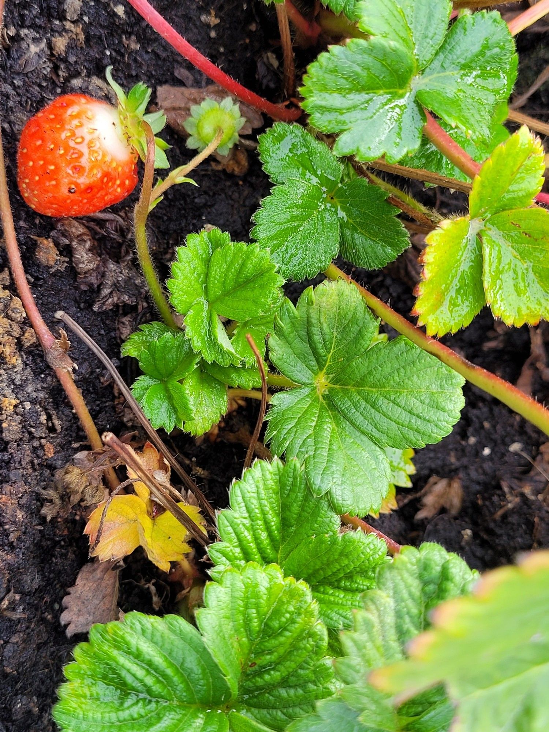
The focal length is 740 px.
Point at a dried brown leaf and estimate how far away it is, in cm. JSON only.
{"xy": [90, 598], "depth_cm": 18.0}
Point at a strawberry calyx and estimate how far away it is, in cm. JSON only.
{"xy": [137, 118], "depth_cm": 17.6}
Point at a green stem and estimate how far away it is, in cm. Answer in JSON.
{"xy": [142, 233], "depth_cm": 18.1}
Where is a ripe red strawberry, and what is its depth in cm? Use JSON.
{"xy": [85, 151], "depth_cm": 17.0}
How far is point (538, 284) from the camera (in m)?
0.18
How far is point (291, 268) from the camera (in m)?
0.19
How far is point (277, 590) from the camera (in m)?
0.15
